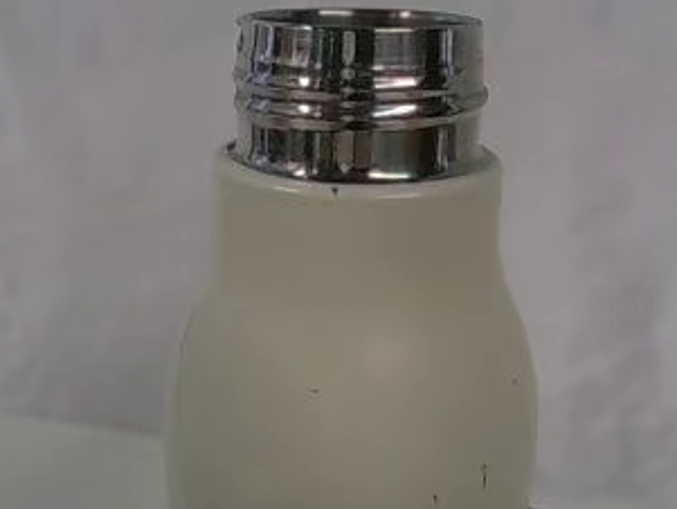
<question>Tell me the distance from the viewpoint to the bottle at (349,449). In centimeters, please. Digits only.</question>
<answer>13</answer>
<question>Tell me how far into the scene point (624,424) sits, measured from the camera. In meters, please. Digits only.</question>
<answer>0.56</answer>
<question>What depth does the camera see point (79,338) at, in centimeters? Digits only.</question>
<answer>60</answer>
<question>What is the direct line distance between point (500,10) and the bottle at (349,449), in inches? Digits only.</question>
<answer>16</answer>
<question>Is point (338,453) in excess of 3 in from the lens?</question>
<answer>Yep</answer>
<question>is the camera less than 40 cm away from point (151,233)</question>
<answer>Nope</answer>
